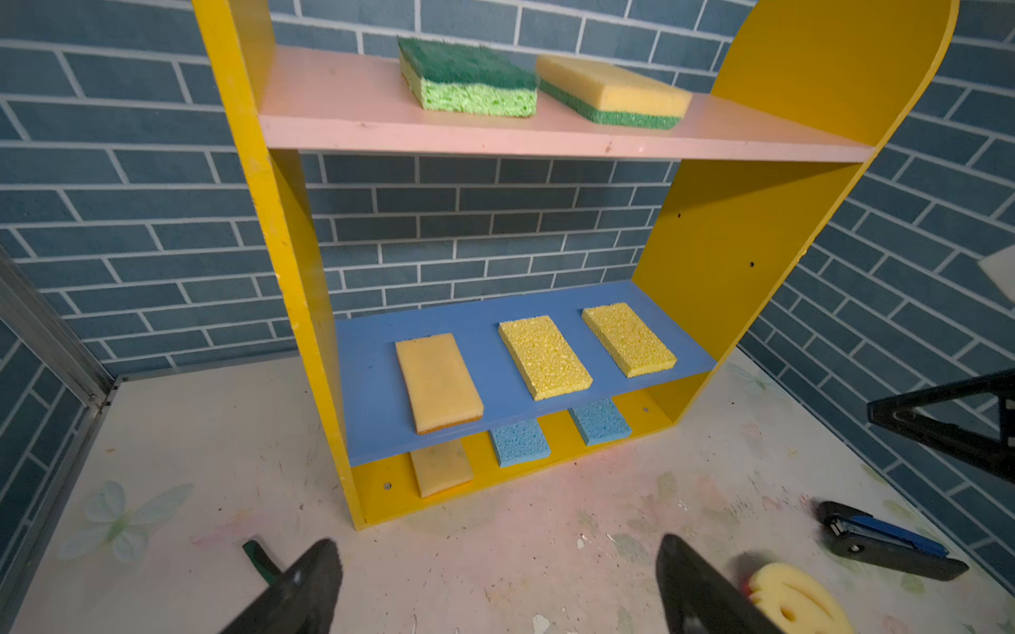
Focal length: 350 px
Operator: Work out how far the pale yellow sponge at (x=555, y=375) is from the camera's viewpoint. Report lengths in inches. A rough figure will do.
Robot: 17
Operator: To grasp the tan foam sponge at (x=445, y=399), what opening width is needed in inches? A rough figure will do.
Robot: 3
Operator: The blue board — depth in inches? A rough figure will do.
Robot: 14
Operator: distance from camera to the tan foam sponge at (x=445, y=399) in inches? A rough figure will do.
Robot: 15
